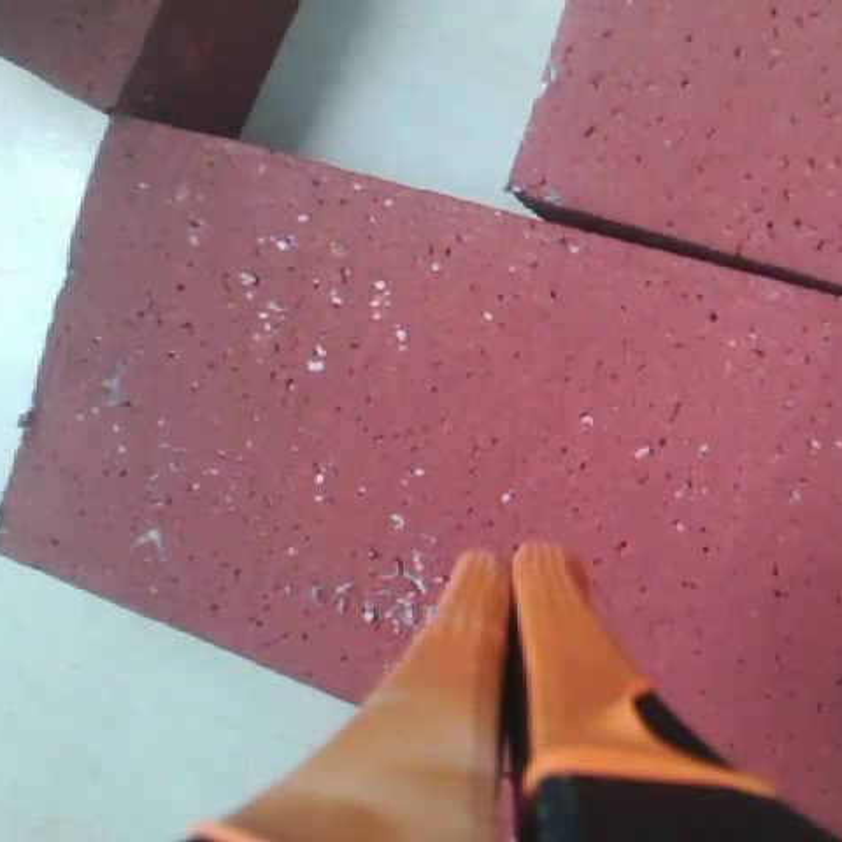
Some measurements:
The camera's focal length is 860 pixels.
- How should I move, left or right, to get my gripper in line with the dark-red speckled rectangular brick at pixel (321, 378)?
- Left.
- Give the along-axis distance from the fingertip plane to the dark-red speckled rectangular brick at pixel (321, 378). Report lengths in metres.
- About 0.091 m.
